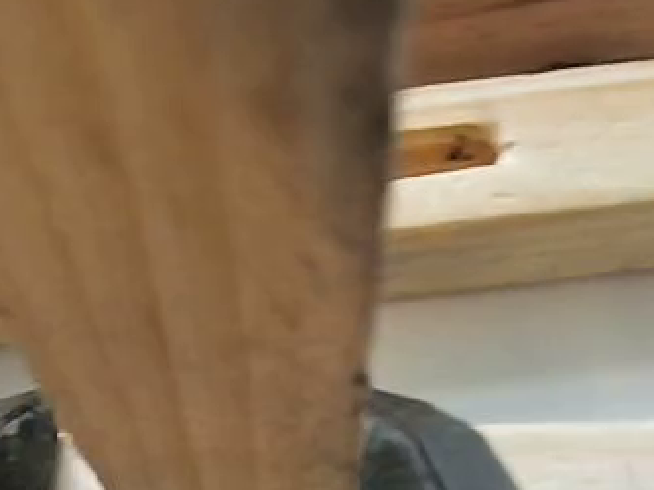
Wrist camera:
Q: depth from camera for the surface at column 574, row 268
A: Roughly 12.8 centimetres.
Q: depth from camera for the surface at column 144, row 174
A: Roughly 4.5 centimetres.
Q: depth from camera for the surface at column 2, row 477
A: Roughly 6.7 centimetres.
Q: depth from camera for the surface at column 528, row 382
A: Roughly 11.6 centimetres.
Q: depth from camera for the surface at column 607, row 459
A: Roughly 9.1 centimetres.
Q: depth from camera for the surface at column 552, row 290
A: Roughly 12.8 centimetres.
